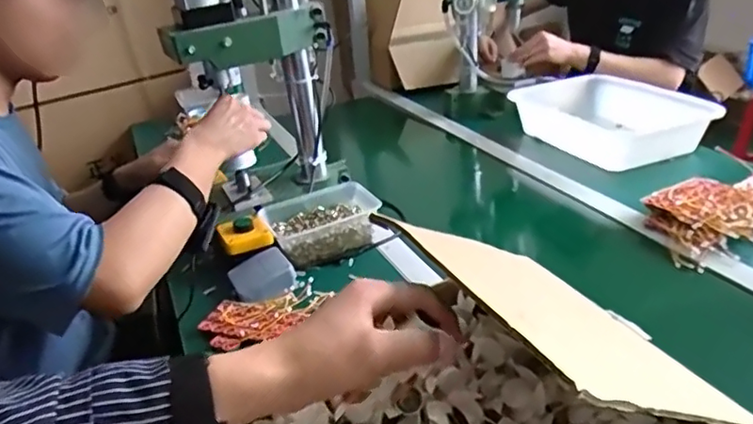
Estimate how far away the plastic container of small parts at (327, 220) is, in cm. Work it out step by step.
Edges: (274, 236), (382, 203)
Physical size ~ 17.3 cm
Size in pixels = sqrt((382 - 274)**2 + (236 - 203)**2) = 113 px
Focal length ~ 600 px
Depth = focal length * physical size / size in pixels = 600 * 17.3 / 113 = 91.9 cm
